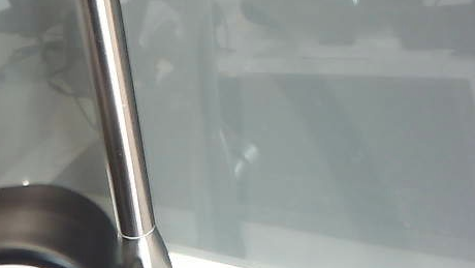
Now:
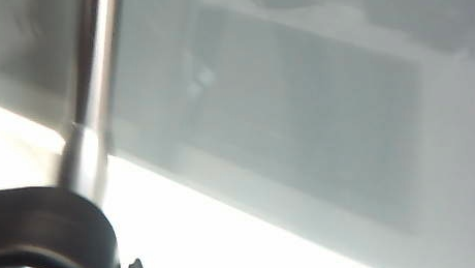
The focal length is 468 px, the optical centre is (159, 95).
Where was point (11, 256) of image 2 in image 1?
on the gripper
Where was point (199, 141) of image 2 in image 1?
[252, 216]
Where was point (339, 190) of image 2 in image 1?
[407, 239]
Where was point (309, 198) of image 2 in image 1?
[379, 252]
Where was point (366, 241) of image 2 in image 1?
out of view
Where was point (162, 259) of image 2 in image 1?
out of view
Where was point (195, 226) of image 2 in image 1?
out of view
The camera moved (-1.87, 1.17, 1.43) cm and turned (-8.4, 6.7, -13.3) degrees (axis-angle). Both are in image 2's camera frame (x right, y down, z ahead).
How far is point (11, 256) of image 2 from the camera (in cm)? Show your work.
Match in image 1: it moves with the camera, so can't triangulate
Depth by eye ~ 7.4 cm
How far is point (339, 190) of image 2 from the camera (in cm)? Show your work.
Match in image 1: (407, 239)
Lens distortion: small
Corrected for the turn = (407, 239) rotated by (8.4, -6.7, 13.3) degrees = (305, 204)
Parallax in x = 305 - 339 = -34 px
Pixels from centre = 305 - 159 = 146 px
Depth = (focal length * move right - pixels from centre * move ahead) / parallax = (468 * (-1.87) - 146 * 1.43) / (-34) = (-875.16 - 208.78) / (-34) = -1083.94 / (-34) = 31.9 cm
